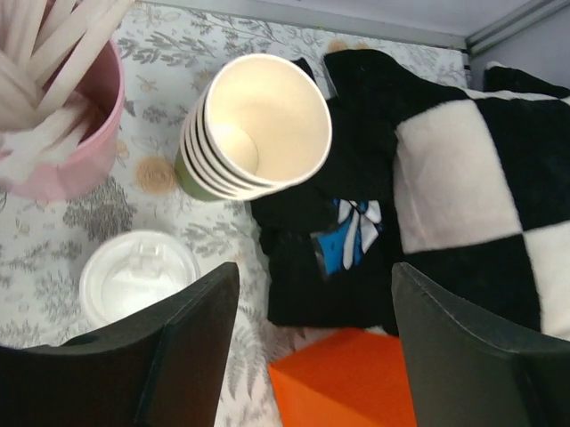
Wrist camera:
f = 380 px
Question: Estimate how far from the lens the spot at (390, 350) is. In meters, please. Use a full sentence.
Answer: Along the camera's viewing axis, the spot at (390, 350) is 0.364 m out.

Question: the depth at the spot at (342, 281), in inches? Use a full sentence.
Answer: The spot at (342, 281) lies at roughly 16.6 in from the camera.

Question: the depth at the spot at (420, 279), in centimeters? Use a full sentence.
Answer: The distance from the camera to the spot at (420, 279) is 11.6 cm.

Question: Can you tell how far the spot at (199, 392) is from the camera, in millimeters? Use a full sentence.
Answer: In this image, the depth of the spot at (199, 392) is roughly 101 mm.

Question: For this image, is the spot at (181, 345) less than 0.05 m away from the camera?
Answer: No.

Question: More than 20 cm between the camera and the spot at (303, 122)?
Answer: Yes.

